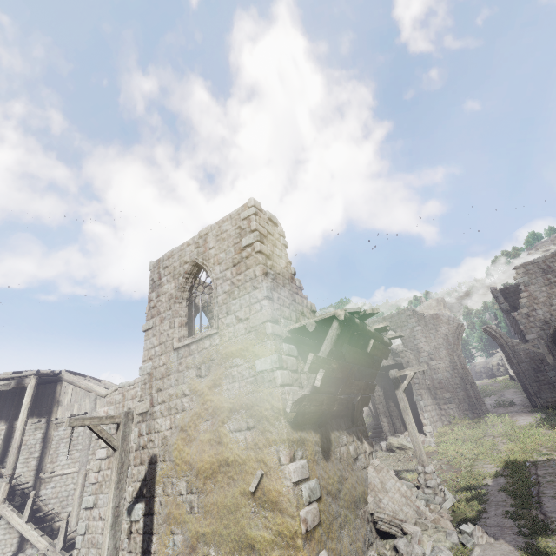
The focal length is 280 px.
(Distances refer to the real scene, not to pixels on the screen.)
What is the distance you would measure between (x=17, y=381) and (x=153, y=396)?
1370 centimetres

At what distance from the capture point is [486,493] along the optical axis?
9.75 metres

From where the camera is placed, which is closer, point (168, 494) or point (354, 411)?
point (168, 494)

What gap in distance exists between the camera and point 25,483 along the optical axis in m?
15.9

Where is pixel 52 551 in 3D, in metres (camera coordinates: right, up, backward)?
(-10.50, -12.73, -12.95)

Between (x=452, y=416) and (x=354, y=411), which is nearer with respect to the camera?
(x=354, y=411)

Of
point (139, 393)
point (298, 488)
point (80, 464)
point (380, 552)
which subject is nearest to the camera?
point (298, 488)

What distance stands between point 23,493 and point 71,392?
540 centimetres

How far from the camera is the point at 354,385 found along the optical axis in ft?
30.8

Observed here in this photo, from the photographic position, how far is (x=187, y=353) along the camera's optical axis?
30.8 ft

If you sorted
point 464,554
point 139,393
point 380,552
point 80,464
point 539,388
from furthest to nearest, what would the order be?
point 539,388
point 80,464
point 139,393
point 380,552
point 464,554

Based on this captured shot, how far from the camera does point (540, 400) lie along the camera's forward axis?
2106cm

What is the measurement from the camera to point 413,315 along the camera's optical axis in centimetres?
2809

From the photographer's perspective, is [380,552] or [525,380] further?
[525,380]

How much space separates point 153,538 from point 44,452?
1451cm

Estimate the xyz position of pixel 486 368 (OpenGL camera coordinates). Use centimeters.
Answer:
(4572, -1995, -6109)

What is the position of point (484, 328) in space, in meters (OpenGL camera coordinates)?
(18.29, -4.50, -24.64)

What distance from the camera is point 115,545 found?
20.7ft

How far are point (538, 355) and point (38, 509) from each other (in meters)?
35.2

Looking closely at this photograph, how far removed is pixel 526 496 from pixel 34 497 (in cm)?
2155

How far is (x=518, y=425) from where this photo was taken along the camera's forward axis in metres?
17.8

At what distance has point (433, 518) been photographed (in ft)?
27.3

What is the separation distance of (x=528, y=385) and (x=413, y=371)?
699 inches
